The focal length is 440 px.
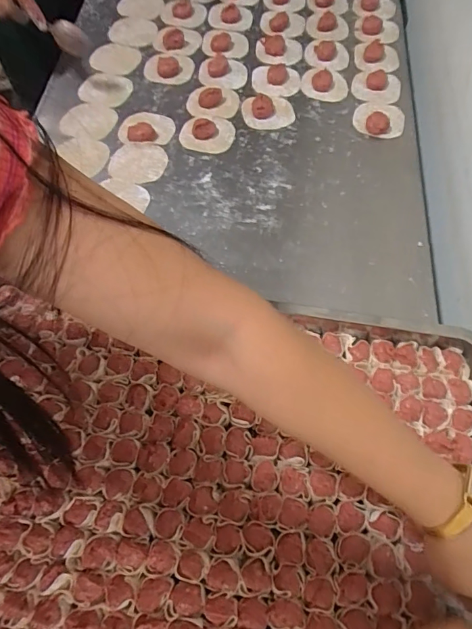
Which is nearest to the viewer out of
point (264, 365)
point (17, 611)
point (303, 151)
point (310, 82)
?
point (264, 365)

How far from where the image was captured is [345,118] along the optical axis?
723 mm

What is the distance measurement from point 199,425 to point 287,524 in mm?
130

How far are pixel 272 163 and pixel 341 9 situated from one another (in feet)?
1.442

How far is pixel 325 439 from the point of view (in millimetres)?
293

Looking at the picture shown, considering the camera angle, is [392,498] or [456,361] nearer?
[392,498]

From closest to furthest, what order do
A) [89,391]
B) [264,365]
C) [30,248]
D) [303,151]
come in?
1. [30,248]
2. [264,365]
3. [89,391]
4. [303,151]

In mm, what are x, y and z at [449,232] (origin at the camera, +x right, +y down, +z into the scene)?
(302, -116, 623)

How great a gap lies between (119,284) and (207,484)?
0.277 m

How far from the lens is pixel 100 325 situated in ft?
0.809

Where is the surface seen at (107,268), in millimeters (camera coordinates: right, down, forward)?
(-65, -23, 223)

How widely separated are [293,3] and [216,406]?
853 mm

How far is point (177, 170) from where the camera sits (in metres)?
0.659

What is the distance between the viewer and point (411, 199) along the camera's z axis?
2.119ft

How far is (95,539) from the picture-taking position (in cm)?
40.9

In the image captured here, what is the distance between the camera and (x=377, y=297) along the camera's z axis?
1.895ft

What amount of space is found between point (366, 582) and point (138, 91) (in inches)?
30.19

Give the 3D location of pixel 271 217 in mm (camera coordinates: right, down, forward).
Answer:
(51, -139, 628)

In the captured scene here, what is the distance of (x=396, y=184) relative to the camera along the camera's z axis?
660 millimetres

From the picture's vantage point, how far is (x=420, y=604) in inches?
15.63

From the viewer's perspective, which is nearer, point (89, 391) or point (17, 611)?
point (17, 611)

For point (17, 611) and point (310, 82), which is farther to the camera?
point (310, 82)

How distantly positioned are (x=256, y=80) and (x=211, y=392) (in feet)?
1.880
